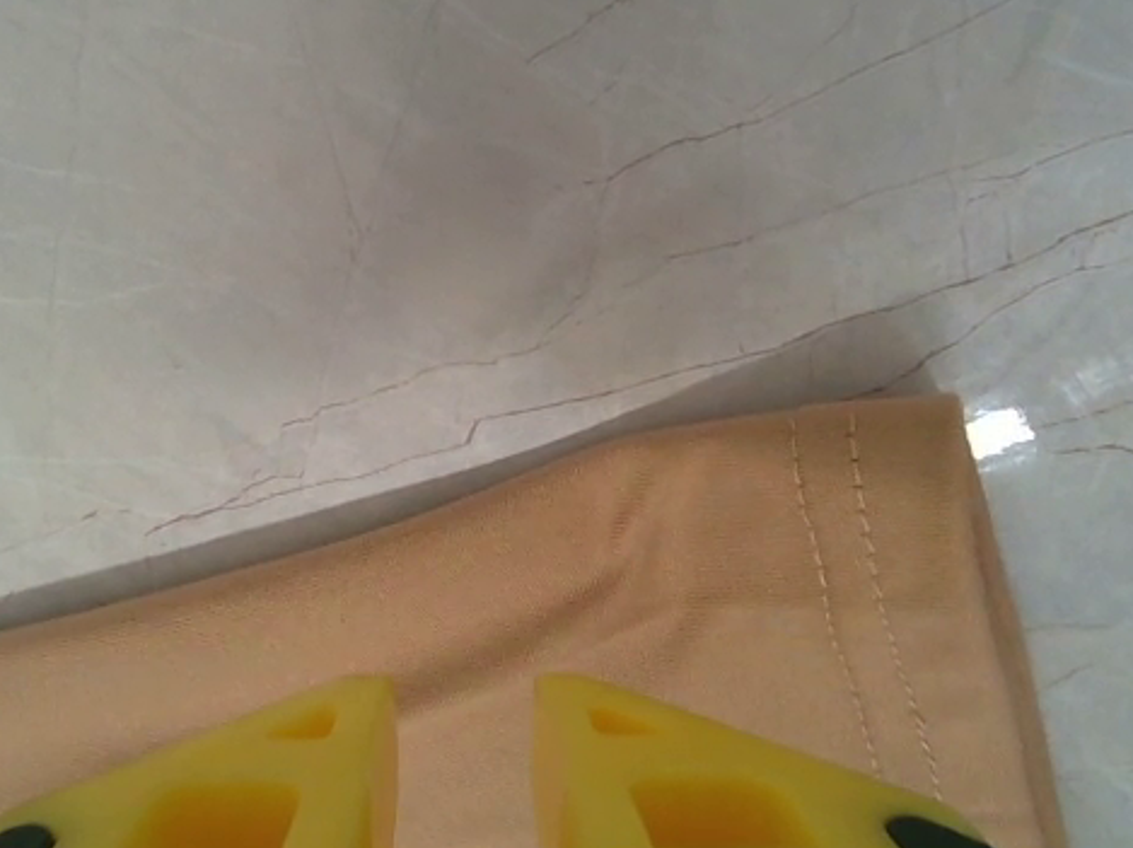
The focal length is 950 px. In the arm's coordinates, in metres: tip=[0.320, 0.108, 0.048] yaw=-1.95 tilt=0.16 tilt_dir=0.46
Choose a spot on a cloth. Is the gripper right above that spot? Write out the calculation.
Cloth: at (651, 556)
Spot straight below the gripper: (491, 529)
Gap right in the picture ~ 0.022 m
Gap up in the picture ~ -0.003 m
Picture right, in the arm's axes = (cos(yaw), sin(yaw)) = (cos(-1.95), sin(-1.95)) = (-0.370, -0.929)
Picture up, in the arm's axes = (-sin(yaw), cos(yaw)) = (0.929, -0.370)
Move = gap right * picture right + gap up * picture up = 0.022 * (-0.370, -0.929) + (-0.003) * (0.929, -0.370) = (-0.011, -0.019) m
Target = tip + move = (0.320, 0.108) + (-0.011, -0.019) = (0.309, 0.089) m
Length of the move = sqrt((-0.011)**2 + (-0.019)**2) = 0.022 m
Lined up (within 0.02 m)? 0.022 >= 0.02, so no
